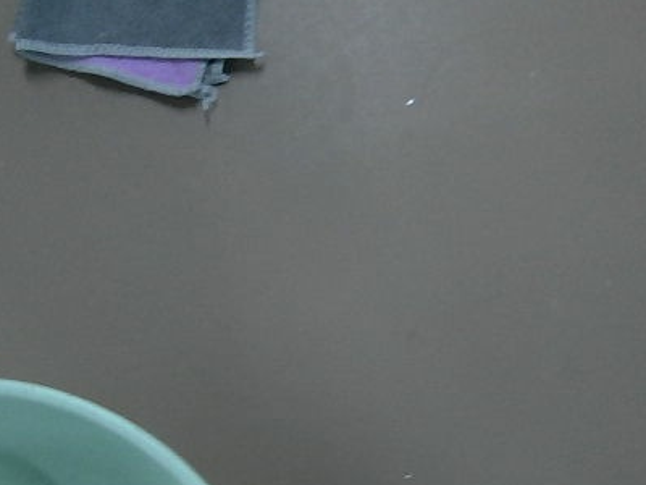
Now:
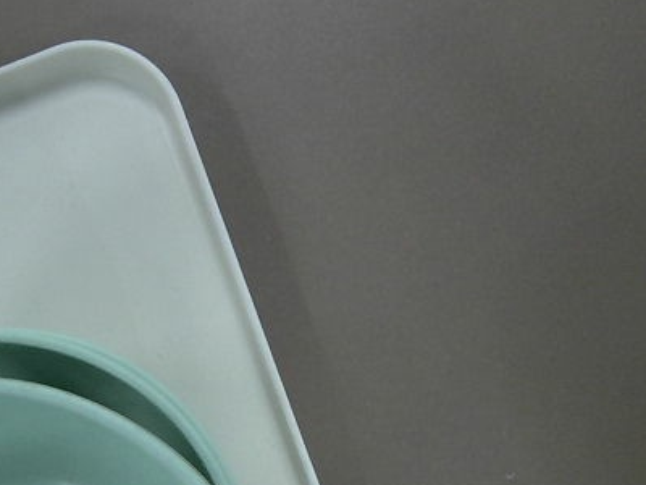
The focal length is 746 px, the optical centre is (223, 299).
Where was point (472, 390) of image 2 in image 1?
out of view
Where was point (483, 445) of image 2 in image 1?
out of view
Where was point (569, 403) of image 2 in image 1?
out of view
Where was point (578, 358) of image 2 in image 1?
out of view
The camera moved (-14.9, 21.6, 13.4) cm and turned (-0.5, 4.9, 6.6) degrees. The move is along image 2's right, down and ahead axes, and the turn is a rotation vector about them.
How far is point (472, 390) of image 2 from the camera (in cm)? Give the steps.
In image 1: out of view, so can't triangulate
Depth ≈ 25.9 cm
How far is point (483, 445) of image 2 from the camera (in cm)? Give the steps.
In image 1: out of view, so can't triangulate
Depth ≈ 25.8 cm
